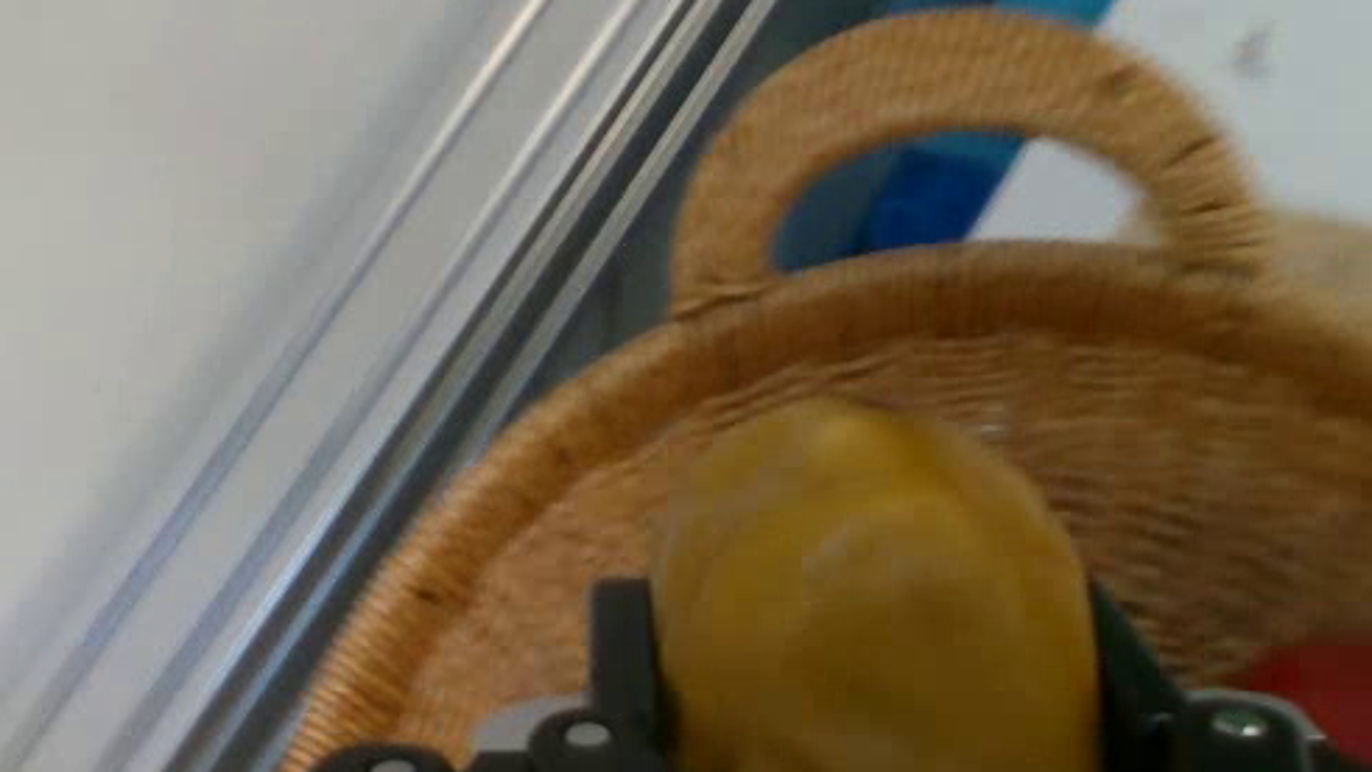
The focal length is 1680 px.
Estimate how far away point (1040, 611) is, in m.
0.15
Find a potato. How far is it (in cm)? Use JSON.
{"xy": [884, 672], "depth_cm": 14.5}
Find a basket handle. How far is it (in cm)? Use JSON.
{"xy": [965, 82], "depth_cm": 30.0}
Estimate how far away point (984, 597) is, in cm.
14.6
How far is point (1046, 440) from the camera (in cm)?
35.4
